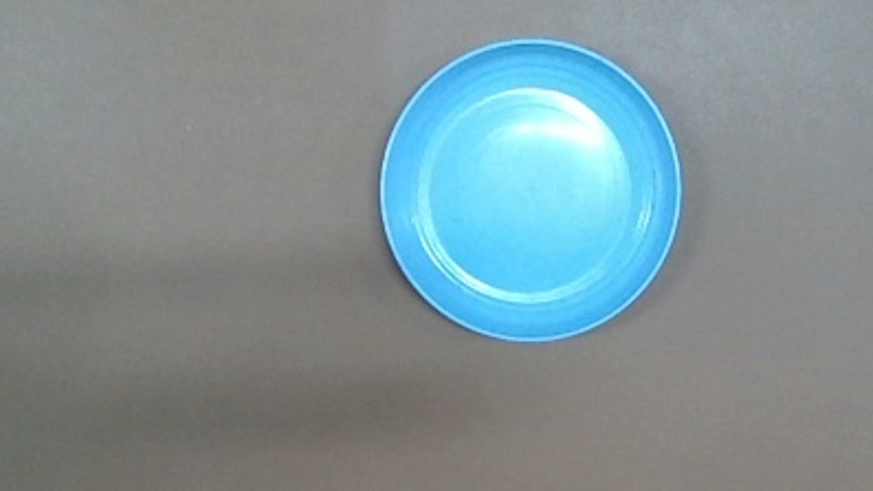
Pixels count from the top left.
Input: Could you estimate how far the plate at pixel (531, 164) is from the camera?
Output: about 572mm
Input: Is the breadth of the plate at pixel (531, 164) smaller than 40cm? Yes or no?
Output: yes
